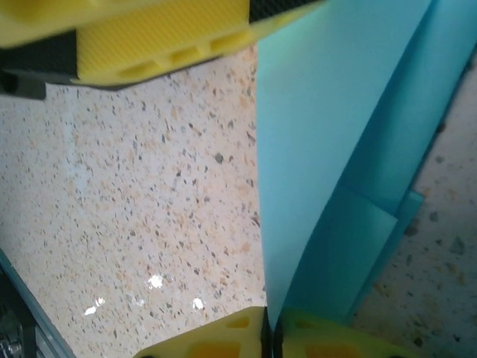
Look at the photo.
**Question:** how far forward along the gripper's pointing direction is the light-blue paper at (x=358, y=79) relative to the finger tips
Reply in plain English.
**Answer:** The remaining forward travel before the fingers are even with the light-blue paper at (x=358, y=79) is 0.9 centimeters.

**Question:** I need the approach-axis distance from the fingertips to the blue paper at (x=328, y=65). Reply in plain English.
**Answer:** Counting only the direction the gripper points, the blue paper at (x=328, y=65) is ahead of the jaw tips by 1.5 centimeters.

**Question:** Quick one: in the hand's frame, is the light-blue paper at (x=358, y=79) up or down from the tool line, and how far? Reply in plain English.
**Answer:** The TCP, moving up or down in the gripper's frame to center on the light-blue paper at (x=358, y=79), needs to go 6.5 centimeters up.

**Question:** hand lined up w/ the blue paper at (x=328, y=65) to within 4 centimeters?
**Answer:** No

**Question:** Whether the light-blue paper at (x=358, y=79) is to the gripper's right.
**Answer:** Yes

